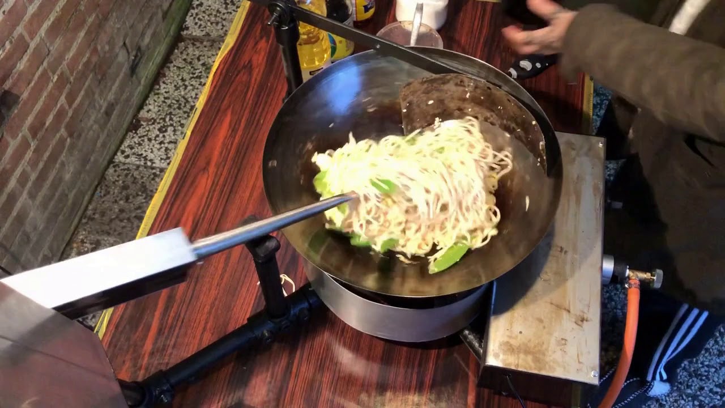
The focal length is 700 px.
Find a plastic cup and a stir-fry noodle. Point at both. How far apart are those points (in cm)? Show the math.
Plastic cup: pixel (405, 33), depth ≈ 120.9 cm
Stir-fry noodle: pixel (417, 190), depth ≈ 94.8 cm
Gap in the image plane ≈ 27.6 cm
Depth gap = 120.9 − 94.8 = 26.1 cm
Distance = √(gap in the image plane² + depth gap²) = √(27.6² + 26.1²) = 38.0 cm
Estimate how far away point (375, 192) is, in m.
0.930
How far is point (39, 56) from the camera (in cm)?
149.2
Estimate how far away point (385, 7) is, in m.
1.288
